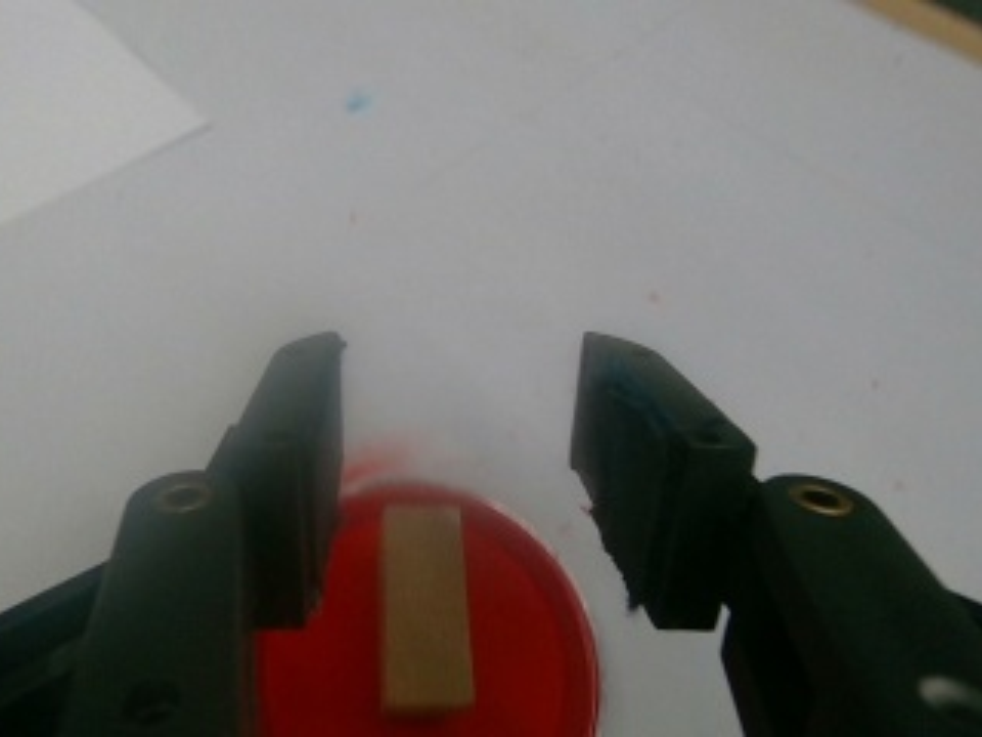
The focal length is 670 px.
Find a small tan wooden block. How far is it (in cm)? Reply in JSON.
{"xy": [428, 686], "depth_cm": 12.1}
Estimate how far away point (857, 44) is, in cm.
32.5
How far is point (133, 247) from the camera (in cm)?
20.1
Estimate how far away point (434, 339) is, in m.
0.197
